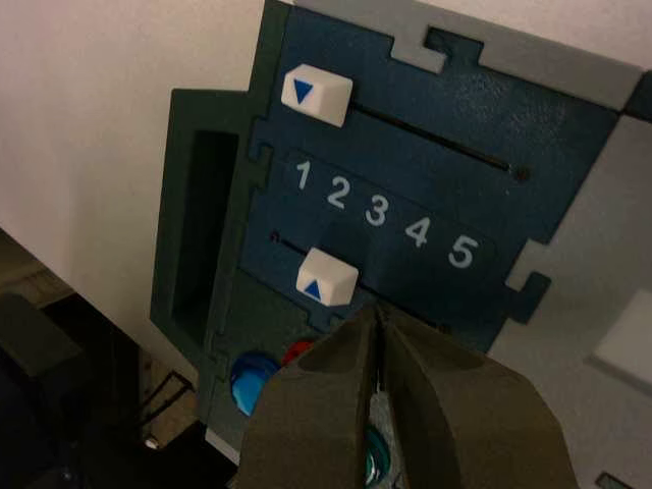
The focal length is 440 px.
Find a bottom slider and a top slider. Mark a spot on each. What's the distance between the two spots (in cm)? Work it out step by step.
Bottom slider: at (326, 278), depth ≈ 14.0 cm
Top slider: at (316, 99), depth ≈ 12.3 cm
Offset in the image plane ≈ 5.2 cm
Depth offset = 14.0 - 12.3 = 1.7 cm
Straight-line distance = √(offset in the image plane² + depth offset²) = √(5.2² + 1.7²) = 5.5 cm
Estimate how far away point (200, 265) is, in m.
0.21
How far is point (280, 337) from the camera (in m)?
0.18
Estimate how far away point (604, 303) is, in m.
0.12
